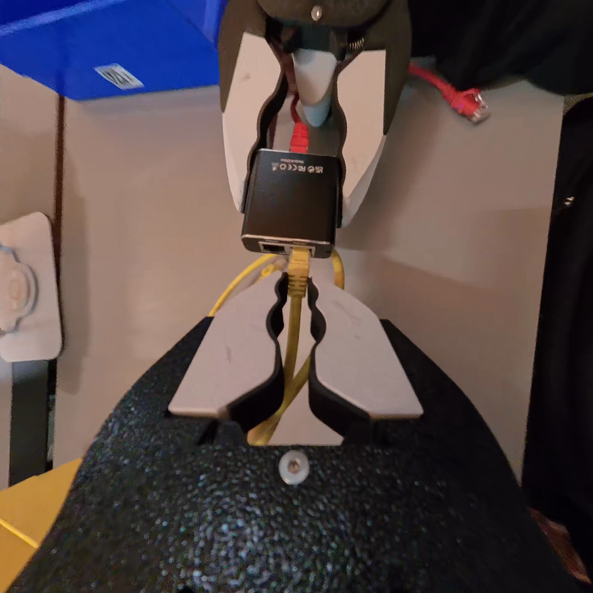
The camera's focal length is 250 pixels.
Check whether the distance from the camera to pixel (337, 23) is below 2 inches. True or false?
False.
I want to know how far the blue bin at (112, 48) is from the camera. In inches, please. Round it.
Around 10 inches.
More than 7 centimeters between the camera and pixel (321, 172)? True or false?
True.
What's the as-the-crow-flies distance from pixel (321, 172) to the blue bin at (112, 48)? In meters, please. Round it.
Around 0.28 meters.
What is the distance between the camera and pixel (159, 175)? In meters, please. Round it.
Around 0.31 meters.
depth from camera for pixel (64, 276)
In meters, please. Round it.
Around 0.37 meters.
